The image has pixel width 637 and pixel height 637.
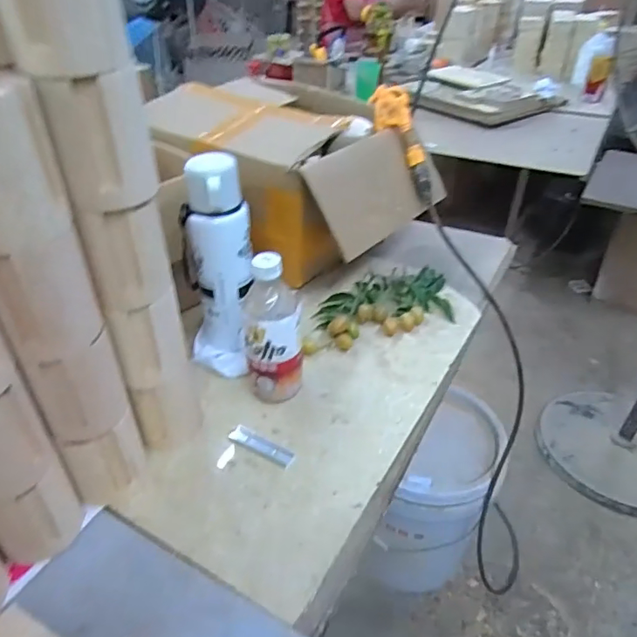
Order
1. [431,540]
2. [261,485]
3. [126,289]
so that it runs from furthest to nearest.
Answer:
1. [431,540]
2. [261,485]
3. [126,289]

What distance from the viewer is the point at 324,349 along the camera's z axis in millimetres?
725

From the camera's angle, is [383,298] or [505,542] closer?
[383,298]

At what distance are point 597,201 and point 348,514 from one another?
6.052 feet

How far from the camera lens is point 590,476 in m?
1.372

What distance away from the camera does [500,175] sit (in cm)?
246.9

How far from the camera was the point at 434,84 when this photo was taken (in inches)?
73.09

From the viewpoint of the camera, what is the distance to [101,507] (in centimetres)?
52.5

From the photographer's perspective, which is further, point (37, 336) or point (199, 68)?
point (199, 68)

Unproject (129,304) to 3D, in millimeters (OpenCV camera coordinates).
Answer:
(-173, -12, 470)

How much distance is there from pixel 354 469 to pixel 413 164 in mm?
510

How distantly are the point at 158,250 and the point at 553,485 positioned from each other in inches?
49.12

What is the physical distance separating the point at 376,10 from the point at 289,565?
213.1cm

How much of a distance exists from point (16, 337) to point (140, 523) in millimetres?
230

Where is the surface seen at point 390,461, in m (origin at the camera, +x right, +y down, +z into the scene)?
(0.079, 0.158, 0.574)

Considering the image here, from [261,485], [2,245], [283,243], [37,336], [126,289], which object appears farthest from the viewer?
[283,243]

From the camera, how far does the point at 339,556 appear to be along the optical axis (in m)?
0.492

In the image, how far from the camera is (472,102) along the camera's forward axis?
5.499 ft

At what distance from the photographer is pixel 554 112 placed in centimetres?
174.9

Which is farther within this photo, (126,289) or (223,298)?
(223,298)

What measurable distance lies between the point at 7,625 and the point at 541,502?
4.055 feet

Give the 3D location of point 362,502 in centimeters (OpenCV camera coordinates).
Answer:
(4.5, 18.9, 53.1)

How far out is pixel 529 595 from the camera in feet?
3.703
